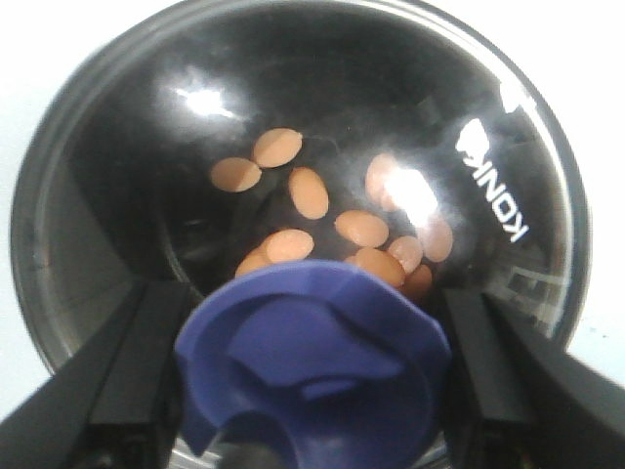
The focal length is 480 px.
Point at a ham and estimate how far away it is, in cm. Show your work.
Location: (308, 191)
Endpoints: (302, 167), (315, 219)
Apparent size = sqrt((315 - 302)**2 + (219 - 167)**2) = 54 px
Physical size ~ 2.7 cm
Depth = focal length * physical size / apparent size = 480 * 2.7 / 54 = 24.0 cm
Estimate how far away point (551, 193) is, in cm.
16.2
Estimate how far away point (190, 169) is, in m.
0.220
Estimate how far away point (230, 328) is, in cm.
9.4
